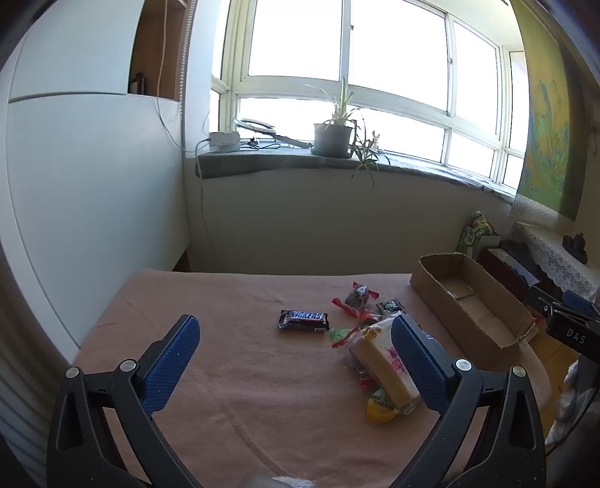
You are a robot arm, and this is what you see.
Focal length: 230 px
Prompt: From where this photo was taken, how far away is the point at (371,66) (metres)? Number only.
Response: 1.156

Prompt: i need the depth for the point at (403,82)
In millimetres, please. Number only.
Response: 1205

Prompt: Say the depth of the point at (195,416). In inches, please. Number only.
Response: 7.8

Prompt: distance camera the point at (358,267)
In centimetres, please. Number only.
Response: 92.9

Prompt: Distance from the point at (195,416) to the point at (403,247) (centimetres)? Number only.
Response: 93.0

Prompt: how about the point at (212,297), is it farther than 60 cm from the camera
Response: No.

